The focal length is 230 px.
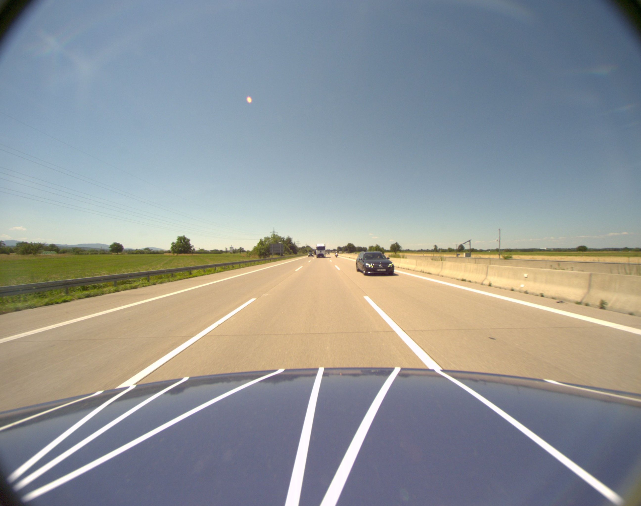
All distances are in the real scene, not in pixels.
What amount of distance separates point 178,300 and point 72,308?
3.21 m

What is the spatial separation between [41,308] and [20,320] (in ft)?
4.49

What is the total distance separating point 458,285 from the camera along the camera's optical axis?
10.1 meters

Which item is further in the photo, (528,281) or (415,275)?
(415,275)

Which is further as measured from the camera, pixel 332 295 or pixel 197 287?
pixel 197 287

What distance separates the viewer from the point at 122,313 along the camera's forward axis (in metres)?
6.75

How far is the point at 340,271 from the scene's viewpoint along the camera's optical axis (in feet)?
59.7

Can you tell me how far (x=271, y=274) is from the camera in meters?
17.1

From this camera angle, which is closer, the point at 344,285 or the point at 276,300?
the point at 276,300

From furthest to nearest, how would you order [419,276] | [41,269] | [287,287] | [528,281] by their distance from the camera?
[41,269] → [419,276] → [287,287] → [528,281]

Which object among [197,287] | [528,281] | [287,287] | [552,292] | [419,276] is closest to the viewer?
[552,292]

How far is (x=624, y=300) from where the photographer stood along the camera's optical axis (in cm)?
499

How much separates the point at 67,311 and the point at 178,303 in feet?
10.3

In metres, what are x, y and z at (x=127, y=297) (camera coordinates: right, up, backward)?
(-8.18, -1.76, -9.46)

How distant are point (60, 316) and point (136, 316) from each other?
257cm

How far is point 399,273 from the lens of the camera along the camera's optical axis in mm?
15278

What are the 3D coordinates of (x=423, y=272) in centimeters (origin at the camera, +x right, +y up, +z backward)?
(662, -110, -1470)

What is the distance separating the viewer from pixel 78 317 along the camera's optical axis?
6.42 meters

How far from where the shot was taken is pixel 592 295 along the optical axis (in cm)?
557

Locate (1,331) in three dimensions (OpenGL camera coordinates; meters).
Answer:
(-7.66, -1.82, -5.38)

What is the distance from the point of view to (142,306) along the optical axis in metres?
7.63

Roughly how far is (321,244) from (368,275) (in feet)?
163

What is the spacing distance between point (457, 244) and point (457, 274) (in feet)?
154
